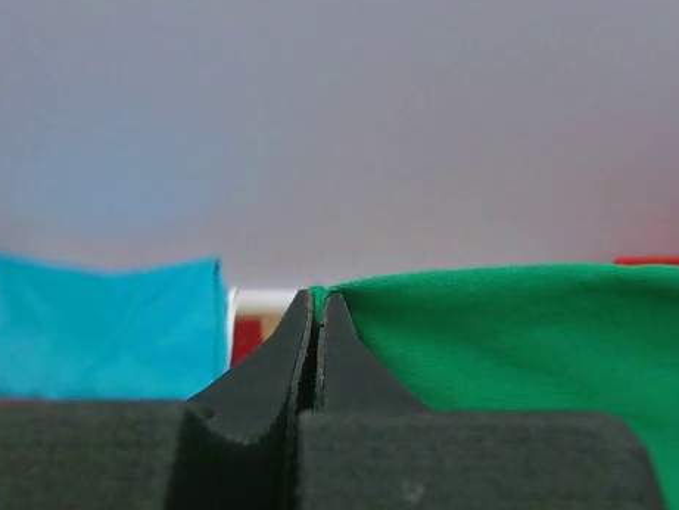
Operator: which is nearer, the point at 338,50 or the point at 454,254
Tell me briefly.
Robot: The point at 338,50 is in front.
Operator: Looking at this photo, what's the depth of the point at 124,329? A rough figure will do. Tell me briefly.
Robot: About 57cm from the camera.
Operator: Distance of the point at 84,266 from the lens? A rough figure will do. Tell me briefly.
Robot: Approximately 71cm.
Operator: What's the camera depth reading for the point at 53,257? A rough figure will do. Tell me briefly.
Robot: Its depth is about 69cm.
Operator: What depth would a depth sensor at the camera report for the point at 393,3? A rough figure will do. Tell me briefly.
Robot: Maybe 57cm.
Operator: Along the viewing direction, how far away is the point at 505,451? A rough figure will do. Tell me briefly.
Robot: That's 3cm.
